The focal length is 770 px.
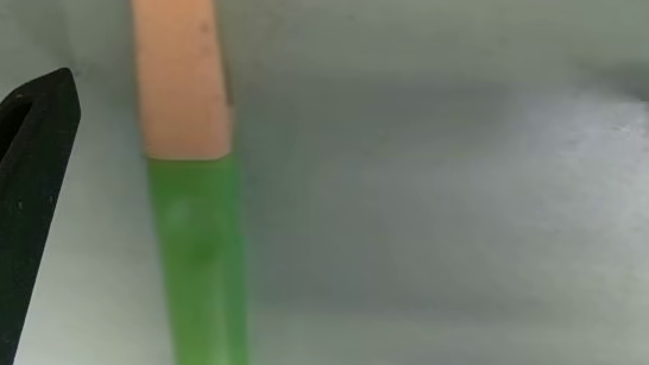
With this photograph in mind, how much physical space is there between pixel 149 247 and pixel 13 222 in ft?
0.182

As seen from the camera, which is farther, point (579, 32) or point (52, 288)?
point (52, 288)

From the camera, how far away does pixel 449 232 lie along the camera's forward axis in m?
0.143

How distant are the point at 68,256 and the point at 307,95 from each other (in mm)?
57

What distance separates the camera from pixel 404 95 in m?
0.127

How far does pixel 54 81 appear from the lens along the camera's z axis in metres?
0.118

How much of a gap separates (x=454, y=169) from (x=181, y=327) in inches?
2.20

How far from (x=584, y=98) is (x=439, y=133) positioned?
0.95 inches

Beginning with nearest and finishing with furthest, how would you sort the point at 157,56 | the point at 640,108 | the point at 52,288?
the point at 157,56, the point at 640,108, the point at 52,288

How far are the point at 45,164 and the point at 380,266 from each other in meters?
0.068

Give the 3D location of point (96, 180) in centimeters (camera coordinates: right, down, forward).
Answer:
(-4.0, -0.1, 13.6)

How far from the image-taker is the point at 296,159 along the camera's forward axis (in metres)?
0.134

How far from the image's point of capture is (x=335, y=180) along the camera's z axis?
0.447 ft

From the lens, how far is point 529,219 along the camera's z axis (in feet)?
0.463

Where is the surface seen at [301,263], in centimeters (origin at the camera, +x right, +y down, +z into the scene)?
(-0.4, 1.5, 14.7)

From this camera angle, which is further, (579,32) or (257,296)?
(257,296)

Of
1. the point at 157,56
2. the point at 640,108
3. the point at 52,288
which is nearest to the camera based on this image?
the point at 157,56

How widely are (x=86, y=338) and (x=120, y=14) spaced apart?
72 millimetres

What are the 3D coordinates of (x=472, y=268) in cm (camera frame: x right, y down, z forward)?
(2.8, 1.6, 14.8)

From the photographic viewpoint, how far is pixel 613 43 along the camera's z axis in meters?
0.121

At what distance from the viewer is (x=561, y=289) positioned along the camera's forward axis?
0.496 feet

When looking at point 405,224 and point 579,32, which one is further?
point 405,224

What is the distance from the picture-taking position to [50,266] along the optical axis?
14.8 centimetres
